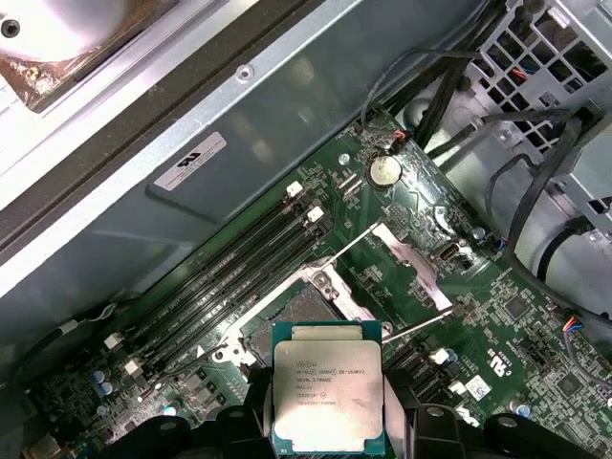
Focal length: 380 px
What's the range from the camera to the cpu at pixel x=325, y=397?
0.146 meters
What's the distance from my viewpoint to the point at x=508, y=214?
0.262 meters
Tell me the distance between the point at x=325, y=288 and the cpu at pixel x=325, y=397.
0.102 meters
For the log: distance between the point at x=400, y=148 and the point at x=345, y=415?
0.173 meters
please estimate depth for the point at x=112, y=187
0.105 meters
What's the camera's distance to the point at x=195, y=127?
0.105 meters
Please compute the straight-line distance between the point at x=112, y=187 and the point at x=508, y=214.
0.251 meters
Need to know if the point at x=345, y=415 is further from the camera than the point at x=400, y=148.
no
